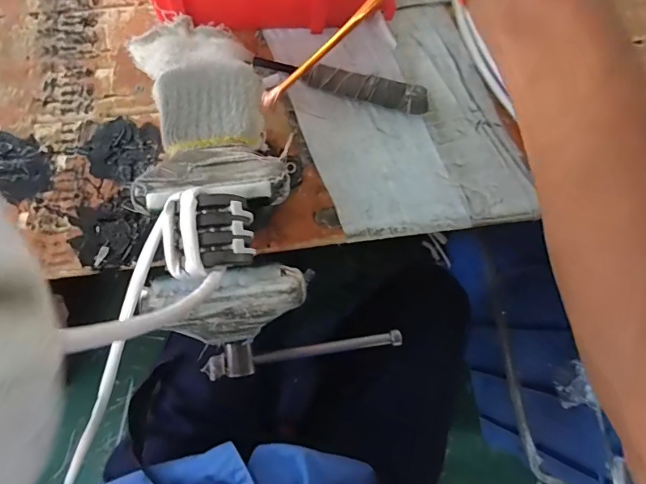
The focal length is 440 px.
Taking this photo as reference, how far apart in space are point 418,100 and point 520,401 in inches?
32.52

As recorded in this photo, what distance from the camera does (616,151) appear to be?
179 mm

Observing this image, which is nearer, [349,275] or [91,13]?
[91,13]

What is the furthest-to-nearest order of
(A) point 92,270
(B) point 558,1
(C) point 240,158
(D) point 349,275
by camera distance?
(D) point 349,275 > (A) point 92,270 > (C) point 240,158 > (B) point 558,1

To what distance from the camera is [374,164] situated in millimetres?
446

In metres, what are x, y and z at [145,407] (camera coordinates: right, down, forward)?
(-0.196, 0.180, 0.485)

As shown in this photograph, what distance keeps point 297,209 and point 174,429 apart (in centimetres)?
27.2

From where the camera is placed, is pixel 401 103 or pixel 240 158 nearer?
pixel 240 158

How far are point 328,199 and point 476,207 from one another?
0.149 meters

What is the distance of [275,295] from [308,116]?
8.98 inches

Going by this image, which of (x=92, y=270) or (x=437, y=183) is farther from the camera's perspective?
(x=437, y=183)

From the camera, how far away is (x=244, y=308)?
0.953ft

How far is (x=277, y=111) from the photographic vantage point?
445mm

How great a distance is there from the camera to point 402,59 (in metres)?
0.473

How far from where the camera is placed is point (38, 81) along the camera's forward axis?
1.407ft

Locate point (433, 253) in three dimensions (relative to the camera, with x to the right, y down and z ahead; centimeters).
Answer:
(31.8, 2.7, 131.9)

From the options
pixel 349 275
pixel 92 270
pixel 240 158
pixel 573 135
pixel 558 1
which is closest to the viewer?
pixel 558 1

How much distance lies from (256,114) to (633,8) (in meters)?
0.488

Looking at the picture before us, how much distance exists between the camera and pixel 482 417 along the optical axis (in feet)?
3.957

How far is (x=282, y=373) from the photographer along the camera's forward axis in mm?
780

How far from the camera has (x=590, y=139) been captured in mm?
183

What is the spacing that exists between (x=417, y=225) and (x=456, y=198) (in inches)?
1.98

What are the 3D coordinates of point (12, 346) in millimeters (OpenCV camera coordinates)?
(-58, 19, 80)
